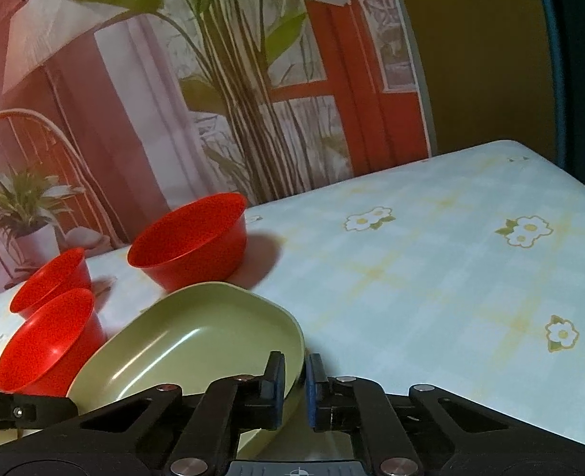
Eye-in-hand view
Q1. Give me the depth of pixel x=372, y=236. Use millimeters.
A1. 297 mm

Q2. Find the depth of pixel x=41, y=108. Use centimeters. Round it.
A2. 46 cm

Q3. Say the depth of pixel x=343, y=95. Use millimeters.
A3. 429 mm

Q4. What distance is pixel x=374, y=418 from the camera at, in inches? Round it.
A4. 3 in

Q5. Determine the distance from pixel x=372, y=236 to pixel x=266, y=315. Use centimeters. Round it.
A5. 15 cm

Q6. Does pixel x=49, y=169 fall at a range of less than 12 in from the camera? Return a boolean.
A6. False

